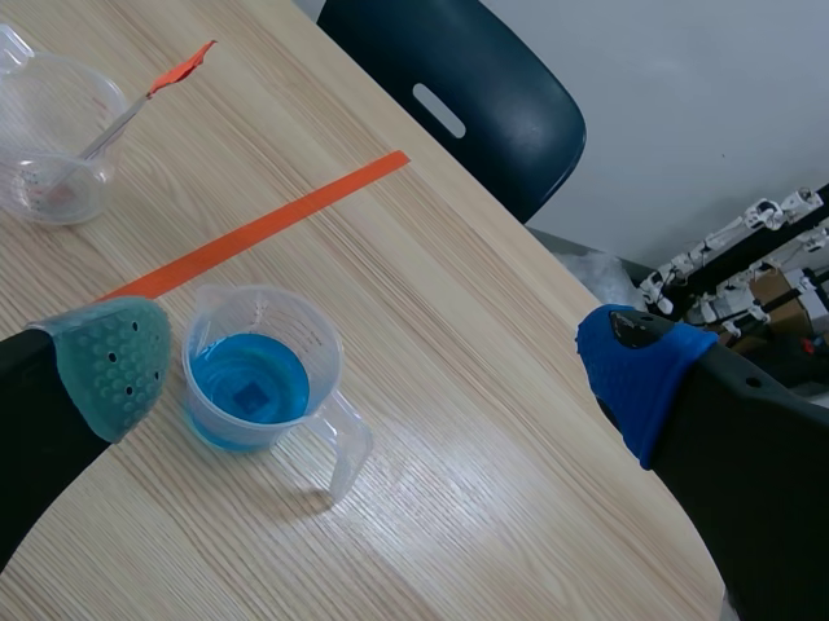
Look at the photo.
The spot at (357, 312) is 0.0 cm above the tabletop.
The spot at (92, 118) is 5.6 cm above the tabletop.
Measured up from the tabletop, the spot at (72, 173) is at 6.8 cm.
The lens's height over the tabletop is 37.3 cm.
